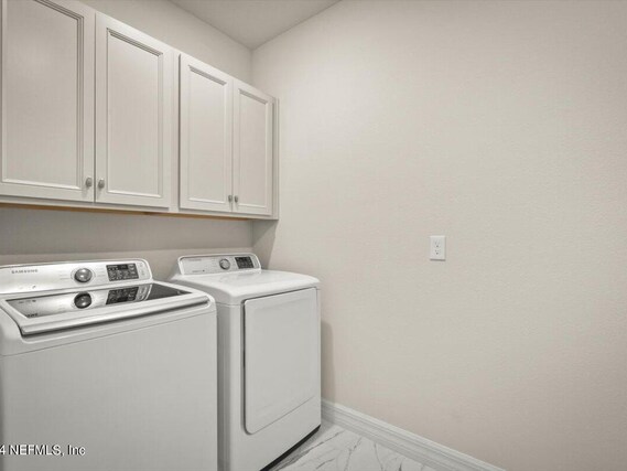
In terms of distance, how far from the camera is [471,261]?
62.1 inches

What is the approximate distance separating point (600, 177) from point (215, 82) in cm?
194

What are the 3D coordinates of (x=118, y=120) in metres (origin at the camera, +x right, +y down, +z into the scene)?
(-0.90, -0.53, 1.53)

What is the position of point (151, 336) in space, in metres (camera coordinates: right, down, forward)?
(-0.60, 0.38, 1.24)

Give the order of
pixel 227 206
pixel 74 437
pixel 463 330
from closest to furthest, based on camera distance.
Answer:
pixel 74 437 → pixel 463 330 → pixel 227 206

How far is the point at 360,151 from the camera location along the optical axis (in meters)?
1.95

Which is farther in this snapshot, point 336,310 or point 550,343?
point 336,310

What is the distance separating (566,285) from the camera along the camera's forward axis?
1.34 meters

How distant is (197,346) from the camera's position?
138cm

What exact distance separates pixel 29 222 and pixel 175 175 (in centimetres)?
67

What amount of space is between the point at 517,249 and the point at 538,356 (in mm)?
465

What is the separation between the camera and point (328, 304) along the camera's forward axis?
2114 millimetres

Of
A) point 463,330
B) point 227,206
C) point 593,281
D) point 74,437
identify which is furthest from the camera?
point 227,206

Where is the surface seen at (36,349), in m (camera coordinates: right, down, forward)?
(-0.81, 0.33, 0.98)

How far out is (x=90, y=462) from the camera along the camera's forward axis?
1.08m

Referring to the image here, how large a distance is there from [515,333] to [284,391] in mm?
1145

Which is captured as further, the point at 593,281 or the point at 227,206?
the point at 227,206

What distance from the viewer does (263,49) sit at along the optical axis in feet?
8.07

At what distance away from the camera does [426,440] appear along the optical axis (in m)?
1.72

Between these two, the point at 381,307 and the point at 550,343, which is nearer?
the point at 550,343

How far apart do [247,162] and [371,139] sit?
2.65 feet

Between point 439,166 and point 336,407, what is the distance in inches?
61.9

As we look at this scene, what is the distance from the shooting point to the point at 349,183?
200 cm
